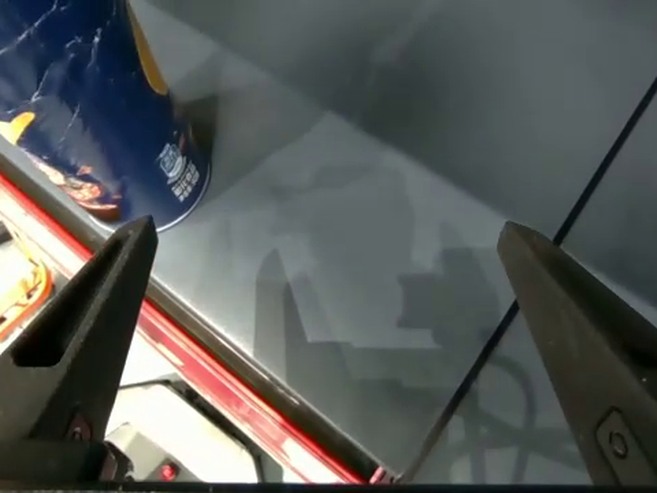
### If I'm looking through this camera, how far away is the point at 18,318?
Around 112.8 cm

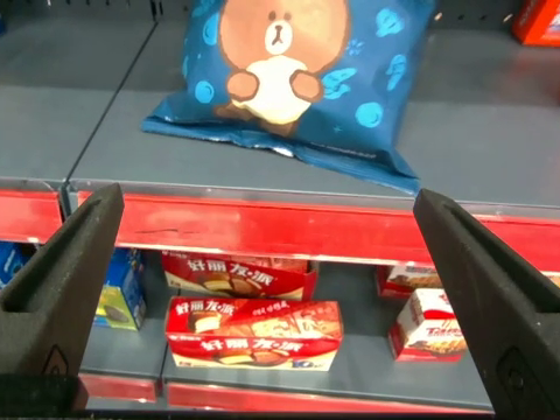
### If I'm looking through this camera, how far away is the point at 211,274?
Around 61.8 cm

